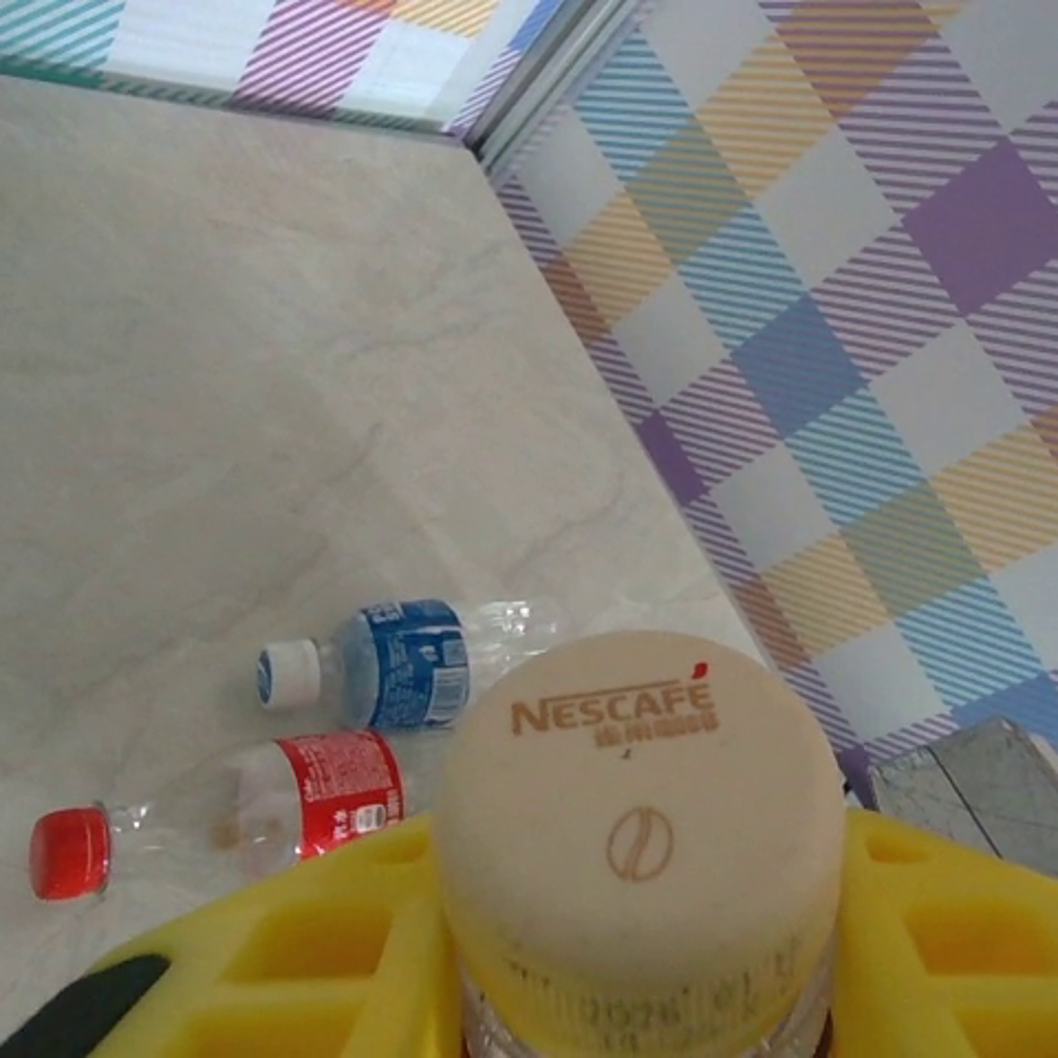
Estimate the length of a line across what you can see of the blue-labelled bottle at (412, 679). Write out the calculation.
True size ≈ 6.0 cm
Opposite edges: (412, 602), (412, 728)
Size in pixels = 728 − 602 = 126 px
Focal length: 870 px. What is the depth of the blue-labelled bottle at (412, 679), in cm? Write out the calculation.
Distance = focal length × true size / size in pixels = 870 × 6.0 / 126 = 41.4 cm
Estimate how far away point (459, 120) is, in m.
0.763
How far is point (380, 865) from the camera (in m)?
0.076
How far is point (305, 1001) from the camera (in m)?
0.057
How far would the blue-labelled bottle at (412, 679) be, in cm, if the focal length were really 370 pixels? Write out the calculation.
Distance = focal length × true size / size in pixels = 370 × 6.0 / 126 = 17.6 cm
